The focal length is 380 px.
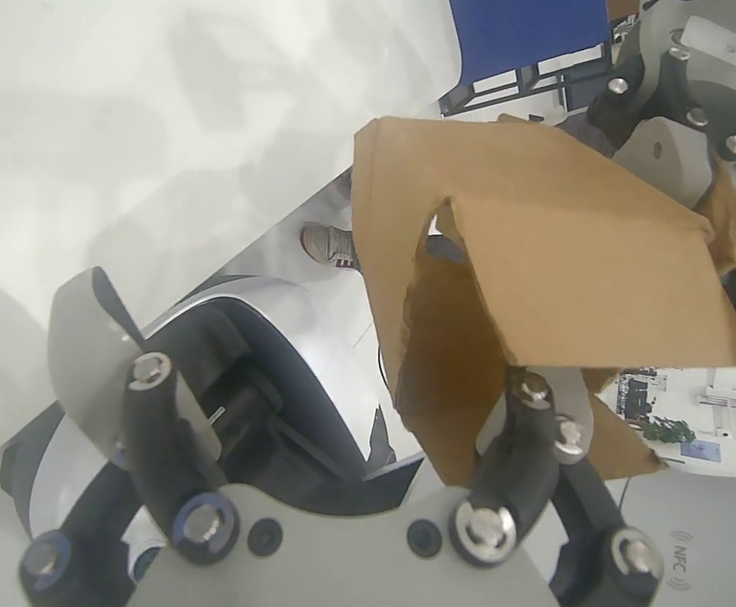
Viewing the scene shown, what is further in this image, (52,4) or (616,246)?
(52,4)

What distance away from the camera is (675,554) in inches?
9.88

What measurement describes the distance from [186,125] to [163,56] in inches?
1.54

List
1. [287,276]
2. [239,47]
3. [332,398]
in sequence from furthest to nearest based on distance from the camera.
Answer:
[287,276] > [332,398] > [239,47]

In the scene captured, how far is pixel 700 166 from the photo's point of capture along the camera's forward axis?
0.414ft

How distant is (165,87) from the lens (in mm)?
197

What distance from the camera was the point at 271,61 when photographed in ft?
0.836

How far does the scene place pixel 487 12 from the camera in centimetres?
51.2

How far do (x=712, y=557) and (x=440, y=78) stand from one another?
0.529 m

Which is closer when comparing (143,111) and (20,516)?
(143,111)

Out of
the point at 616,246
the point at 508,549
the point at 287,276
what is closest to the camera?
the point at 508,549

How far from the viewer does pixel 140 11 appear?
0.594 ft

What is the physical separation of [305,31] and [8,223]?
25.1 cm

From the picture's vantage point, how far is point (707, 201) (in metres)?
0.124

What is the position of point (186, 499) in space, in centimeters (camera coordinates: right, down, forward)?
(-3.1, 3.3, 6.3)

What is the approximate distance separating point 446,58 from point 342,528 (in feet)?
1.871

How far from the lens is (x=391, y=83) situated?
0.381 meters

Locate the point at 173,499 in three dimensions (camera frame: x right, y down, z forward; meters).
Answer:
(-0.033, 0.033, 0.063)

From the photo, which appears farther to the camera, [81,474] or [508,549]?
[81,474]

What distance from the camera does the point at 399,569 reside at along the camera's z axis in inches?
2.29

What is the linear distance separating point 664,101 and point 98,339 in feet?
0.710

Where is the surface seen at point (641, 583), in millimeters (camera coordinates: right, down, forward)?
(48, 50, 67)

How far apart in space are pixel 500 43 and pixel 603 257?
23.04 inches
